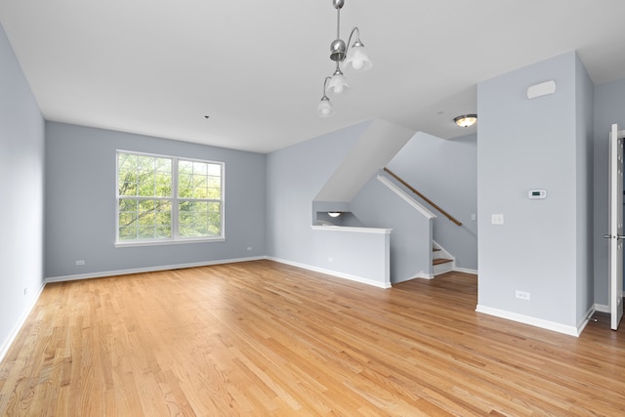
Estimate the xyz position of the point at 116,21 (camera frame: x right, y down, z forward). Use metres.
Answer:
(-1.60, -1.53, 2.38)

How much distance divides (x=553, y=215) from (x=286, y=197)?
4973 millimetres

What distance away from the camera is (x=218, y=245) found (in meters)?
6.81

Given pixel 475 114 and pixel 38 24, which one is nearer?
pixel 38 24

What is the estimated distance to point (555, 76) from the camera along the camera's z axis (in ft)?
9.59

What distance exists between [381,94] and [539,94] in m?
1.68

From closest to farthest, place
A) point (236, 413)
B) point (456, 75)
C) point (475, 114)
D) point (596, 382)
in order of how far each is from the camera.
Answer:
point (236, 413) < point (596, 382) < point (456, 75) < point (475, 114)

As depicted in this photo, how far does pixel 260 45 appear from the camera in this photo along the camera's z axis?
270 centimetres

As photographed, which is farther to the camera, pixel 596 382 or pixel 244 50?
pixel 244 50

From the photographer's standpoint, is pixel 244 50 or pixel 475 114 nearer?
pixel 244 50

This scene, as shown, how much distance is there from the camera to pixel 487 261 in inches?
131

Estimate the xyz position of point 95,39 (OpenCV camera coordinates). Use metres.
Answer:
(-1.96, -1.53, 2.62)

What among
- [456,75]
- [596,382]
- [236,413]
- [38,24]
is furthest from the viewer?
[456,75]

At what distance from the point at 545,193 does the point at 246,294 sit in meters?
3.85

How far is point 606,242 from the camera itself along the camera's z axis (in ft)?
11.2

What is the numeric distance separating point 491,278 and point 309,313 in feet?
7.01

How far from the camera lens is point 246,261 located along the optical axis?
7129mm

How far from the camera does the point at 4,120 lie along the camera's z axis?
252 cm

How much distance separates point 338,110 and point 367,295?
9.16ft

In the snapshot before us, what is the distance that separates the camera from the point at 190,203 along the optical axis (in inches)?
255

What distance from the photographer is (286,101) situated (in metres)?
4.07

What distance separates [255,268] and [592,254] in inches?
213

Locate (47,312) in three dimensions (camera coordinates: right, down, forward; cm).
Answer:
(-318, 126, 349)
